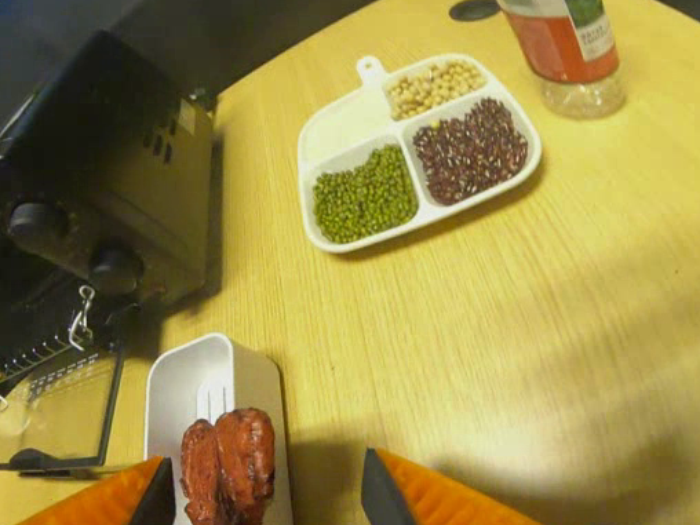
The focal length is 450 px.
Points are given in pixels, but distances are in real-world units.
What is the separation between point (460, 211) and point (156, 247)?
0.189 metres

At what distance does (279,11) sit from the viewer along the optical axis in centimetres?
41.4

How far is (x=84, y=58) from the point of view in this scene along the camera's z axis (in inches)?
10.55

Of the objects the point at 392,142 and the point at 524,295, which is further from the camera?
the point at 392,142

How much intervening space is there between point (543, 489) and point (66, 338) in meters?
0.343

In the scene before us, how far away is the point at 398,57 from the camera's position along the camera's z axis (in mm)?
336

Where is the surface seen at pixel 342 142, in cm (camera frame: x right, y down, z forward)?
(-0.3, -9.5, 29.8)

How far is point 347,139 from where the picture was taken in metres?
0.296

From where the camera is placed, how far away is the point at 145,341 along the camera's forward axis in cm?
33.0

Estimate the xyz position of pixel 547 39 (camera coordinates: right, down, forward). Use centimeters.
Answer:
(10.6, -12.4, 17.7)

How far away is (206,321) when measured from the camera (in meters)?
0.303

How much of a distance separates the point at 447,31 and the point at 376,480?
36.7cm

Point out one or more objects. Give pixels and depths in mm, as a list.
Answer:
- table (613, 325): 164 mm
- white oblong plastic tray (215, 386): 241 mm
- oven (87, 200): 221 mm
- white three-compartment dish (336, 138): 303 mm

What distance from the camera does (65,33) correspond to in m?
0.374

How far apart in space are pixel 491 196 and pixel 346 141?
124 millimetres

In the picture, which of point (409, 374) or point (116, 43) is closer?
point (409, 374)

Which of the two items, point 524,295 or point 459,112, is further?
point 459,112

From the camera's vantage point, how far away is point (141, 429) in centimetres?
27.8
